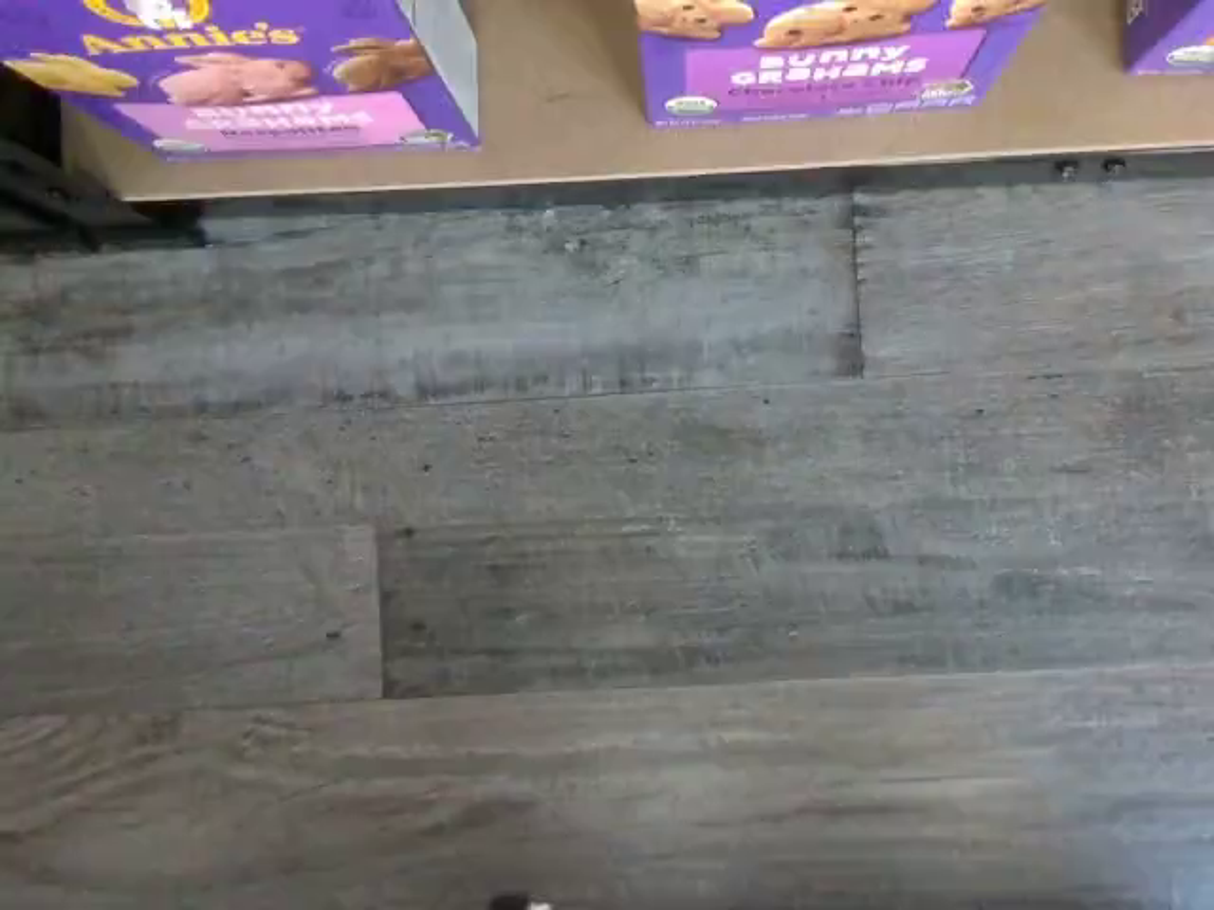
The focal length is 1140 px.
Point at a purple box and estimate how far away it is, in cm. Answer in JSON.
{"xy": [192, 76], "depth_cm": 38.6}
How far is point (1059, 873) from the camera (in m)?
0.533
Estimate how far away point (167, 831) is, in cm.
56.2
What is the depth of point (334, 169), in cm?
49.7
